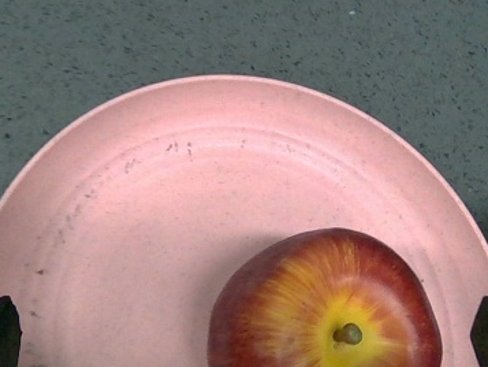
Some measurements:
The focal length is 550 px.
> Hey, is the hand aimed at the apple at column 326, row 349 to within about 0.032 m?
no
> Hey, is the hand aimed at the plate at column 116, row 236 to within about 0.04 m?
no
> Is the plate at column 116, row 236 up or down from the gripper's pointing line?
down
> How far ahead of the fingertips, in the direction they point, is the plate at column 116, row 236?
0.128 m
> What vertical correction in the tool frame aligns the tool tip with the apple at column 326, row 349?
down: 0.052 m
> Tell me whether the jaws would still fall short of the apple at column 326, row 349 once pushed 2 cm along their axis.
yes
